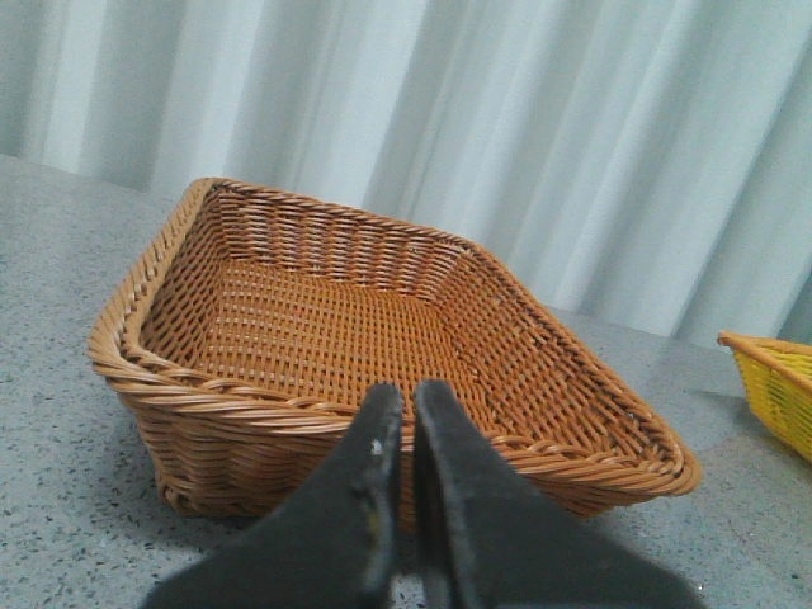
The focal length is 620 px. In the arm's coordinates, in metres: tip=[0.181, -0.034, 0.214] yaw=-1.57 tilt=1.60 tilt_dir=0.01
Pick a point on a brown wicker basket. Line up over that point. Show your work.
Brown wicker basket: pixel (317, 331)
Going straight down, the gripper lands: below the image
Gap right in the image ≈ -0.019 m
Gap up in the image ≈ 0.267 m
Image right, in the arm's axes = (cos(yaw), sin(yaw)) = (cos(-1.57), sin(-1.57)) = (0.001, -1.000)
Image up, in the arm's axes = (-sin(yaw), cos(yaw)) = (1.000, 0.001)
Move = gap right × image right + gap up × image up = -0.019 × (0.001, -1.000) + 0.267 × (1.000, 0.001) = (0.267, 0.019) m
Target = tip + move = (0.181, -0.034) + (0.267, 0.019) = (0.448, -0.015) m
Distance to move = √(0.267² + 0.019²) = 0.268 m
Lined up to begin with (within 0.02 m)? 0.268 ≥ 0.02, so no
